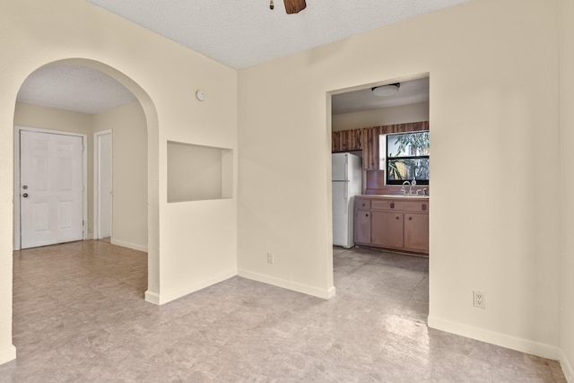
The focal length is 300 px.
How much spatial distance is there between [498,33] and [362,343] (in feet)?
7.90

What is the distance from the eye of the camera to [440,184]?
2328mm

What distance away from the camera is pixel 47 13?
2.03 metres

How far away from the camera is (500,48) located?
2096mm

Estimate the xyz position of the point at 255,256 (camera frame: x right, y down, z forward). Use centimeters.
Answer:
(-37, 77, 348)

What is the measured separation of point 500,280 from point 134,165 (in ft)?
16.8

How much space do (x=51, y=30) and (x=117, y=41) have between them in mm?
475

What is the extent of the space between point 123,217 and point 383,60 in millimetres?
4856

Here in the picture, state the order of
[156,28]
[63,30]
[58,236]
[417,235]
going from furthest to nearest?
[58,236] → [417,235] → [156,28] → [63,30]

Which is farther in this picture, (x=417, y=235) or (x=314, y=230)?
(x=417, y=235)

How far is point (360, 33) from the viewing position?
106 inches

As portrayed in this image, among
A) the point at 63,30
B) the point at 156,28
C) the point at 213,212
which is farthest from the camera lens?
the point at 213,212

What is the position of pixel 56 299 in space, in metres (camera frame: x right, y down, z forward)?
(-2.25, 1.05, 2.88)

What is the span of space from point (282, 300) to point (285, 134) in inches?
66.9

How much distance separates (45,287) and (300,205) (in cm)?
288

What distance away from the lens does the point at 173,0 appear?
222cm

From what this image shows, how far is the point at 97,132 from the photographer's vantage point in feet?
18.6

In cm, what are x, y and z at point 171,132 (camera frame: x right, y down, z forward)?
(-112, -58, 288)

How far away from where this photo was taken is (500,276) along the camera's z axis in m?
2.11

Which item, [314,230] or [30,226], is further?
[30,226]

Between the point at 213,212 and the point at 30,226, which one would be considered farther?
the point at 30,226

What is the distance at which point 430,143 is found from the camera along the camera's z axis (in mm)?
2365

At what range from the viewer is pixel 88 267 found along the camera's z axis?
12.9 feet
